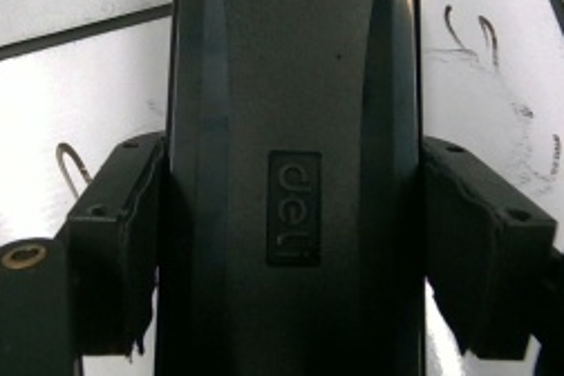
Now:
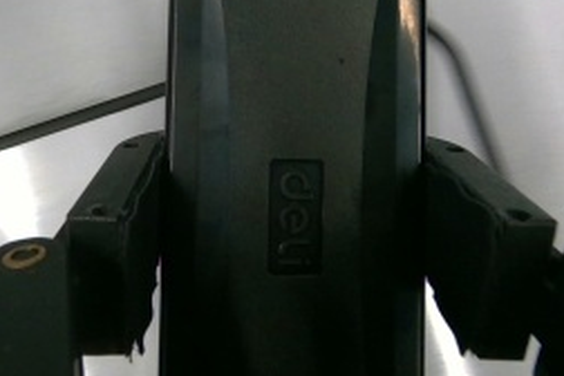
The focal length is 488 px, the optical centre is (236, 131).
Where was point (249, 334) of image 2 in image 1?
moved
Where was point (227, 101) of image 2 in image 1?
moved
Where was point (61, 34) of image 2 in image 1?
out of view
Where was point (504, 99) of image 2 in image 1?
out of view
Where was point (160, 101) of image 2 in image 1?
out of view
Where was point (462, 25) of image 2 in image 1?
out of view
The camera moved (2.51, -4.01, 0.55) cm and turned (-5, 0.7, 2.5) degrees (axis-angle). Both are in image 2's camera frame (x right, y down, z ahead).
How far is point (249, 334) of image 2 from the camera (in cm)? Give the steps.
Same point in image 1: it moved, so can't triangulate
Depth by eye ≈ 7.7 cm
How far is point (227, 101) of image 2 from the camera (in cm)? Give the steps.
Same point in image 1: it moved, so can't triangulate
Depth by eye ≈ 8.0 cm
